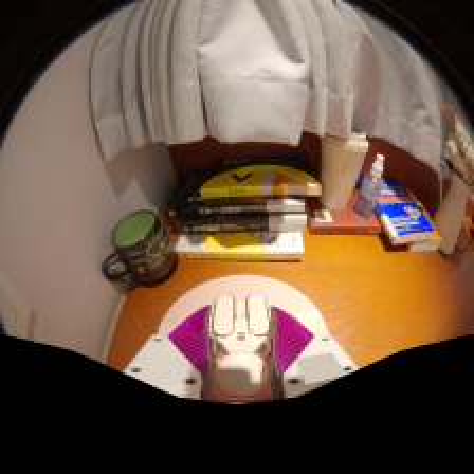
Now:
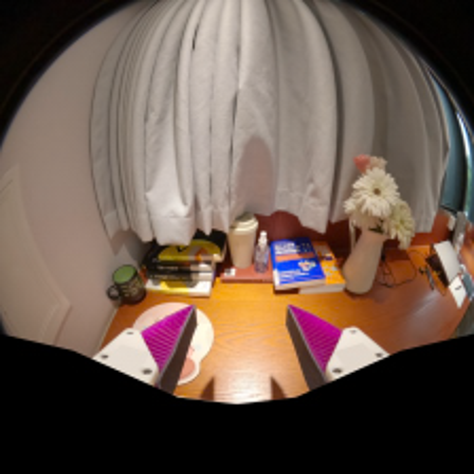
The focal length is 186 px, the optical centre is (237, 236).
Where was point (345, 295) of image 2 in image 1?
[439, 255]
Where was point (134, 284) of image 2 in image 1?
[155, 246]
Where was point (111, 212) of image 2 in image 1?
[112, 117]
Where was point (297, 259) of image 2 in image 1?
[399, 203]
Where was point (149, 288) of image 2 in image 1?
[183, 252]
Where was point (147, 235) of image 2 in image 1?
[193, 126]
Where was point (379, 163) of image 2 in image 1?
out of view
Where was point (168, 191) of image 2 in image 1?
[252, 43]
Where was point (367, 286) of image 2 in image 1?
[452, 246]
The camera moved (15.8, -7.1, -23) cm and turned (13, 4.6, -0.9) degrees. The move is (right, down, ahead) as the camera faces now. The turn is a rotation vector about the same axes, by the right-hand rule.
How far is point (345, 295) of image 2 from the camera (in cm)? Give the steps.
Same point in image 1: (439, 255)
Lens distortion: too large to triangulate
Depth by eye ≈ 47.4 cm
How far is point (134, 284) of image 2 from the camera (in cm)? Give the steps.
Same point in image 1: (155, 246)
Lens distortion: too large to triangulate
Depth by eye ≈ 45.2 cm
